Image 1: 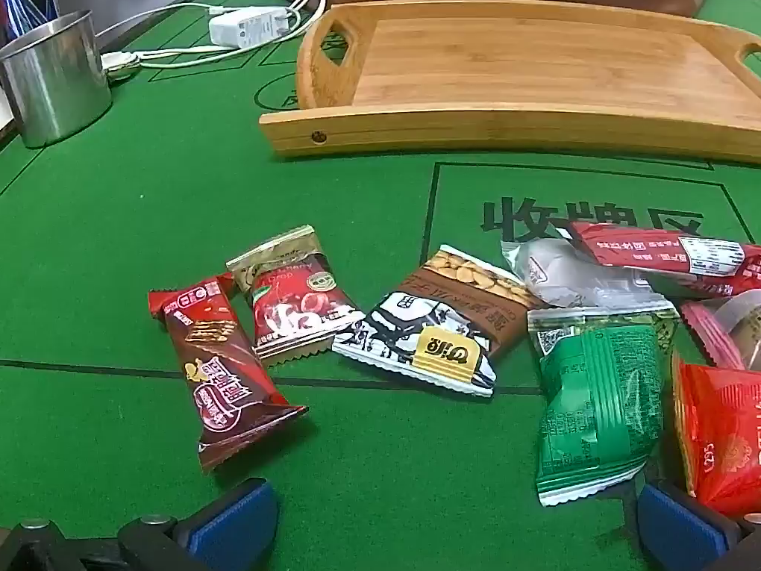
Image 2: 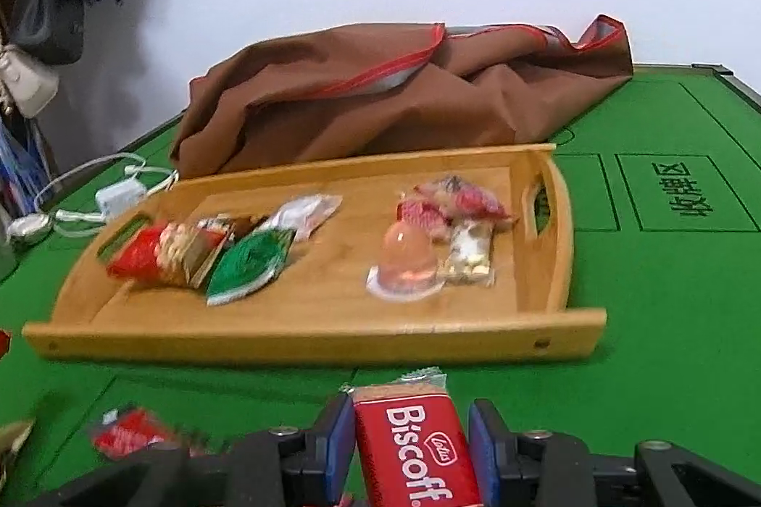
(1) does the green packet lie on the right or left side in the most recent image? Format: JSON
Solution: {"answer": "left"}
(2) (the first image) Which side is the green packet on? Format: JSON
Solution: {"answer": "right"}
